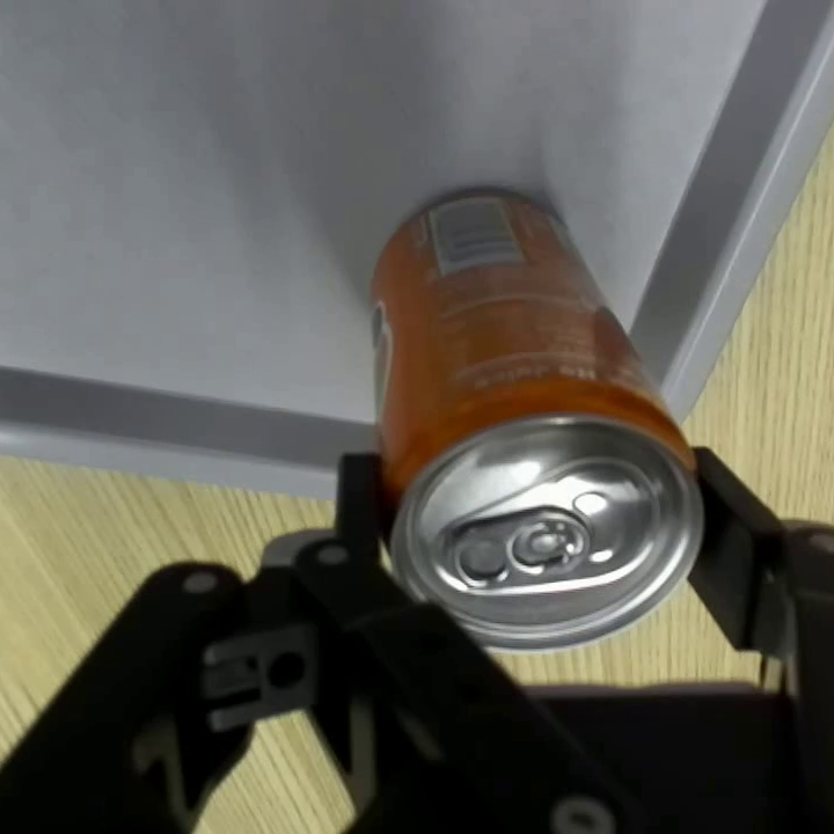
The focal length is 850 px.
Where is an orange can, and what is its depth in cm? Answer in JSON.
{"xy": [526, 418], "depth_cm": 13.8}
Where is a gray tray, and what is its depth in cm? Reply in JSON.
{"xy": [11, 218], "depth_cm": 22.1}
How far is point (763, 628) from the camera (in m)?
0.128
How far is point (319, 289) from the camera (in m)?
0.233
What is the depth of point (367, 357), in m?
0.246
